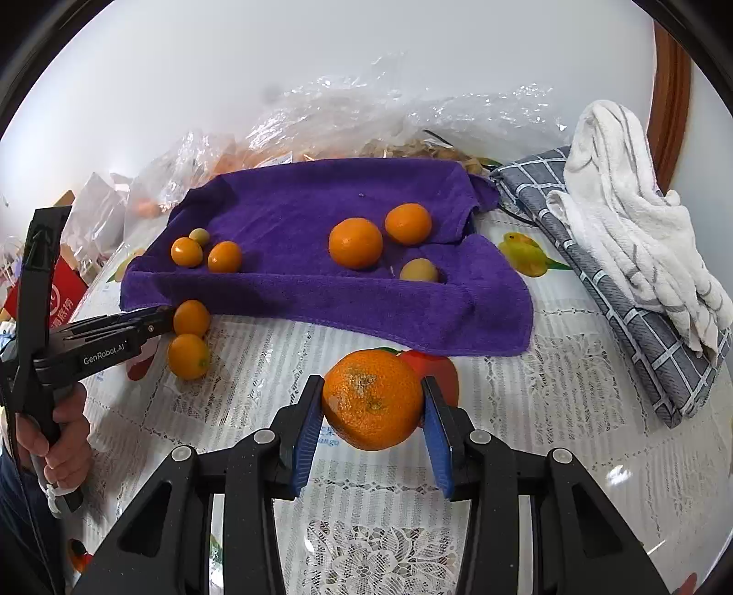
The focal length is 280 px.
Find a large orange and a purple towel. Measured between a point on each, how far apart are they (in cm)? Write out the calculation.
Large orange: at (372, 393), depth: about 9.8 cm
Purple towel: at (281, 213), depth: about 29.5 cm
Offset in the image plane: about 17.2 cm
Depth offset = 29.5 - 9.8 = 19.7 cm
Distance = sqrt(offset in the image plane^2 + depth offset^2) = sqrt(17.2^2 + 19.7^2) = 26.2 cm
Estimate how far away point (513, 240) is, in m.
0.24
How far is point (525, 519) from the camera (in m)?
0.10
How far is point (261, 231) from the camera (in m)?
0.28
